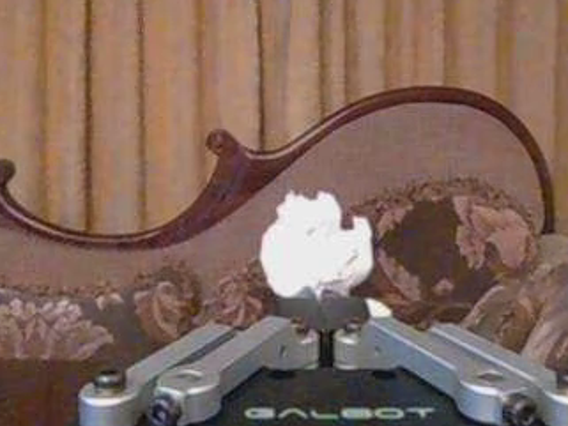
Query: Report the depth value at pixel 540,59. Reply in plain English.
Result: I'd say 2.16 metres.
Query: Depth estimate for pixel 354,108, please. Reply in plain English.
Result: It's about 1.69 metres away.
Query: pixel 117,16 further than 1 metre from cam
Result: yes
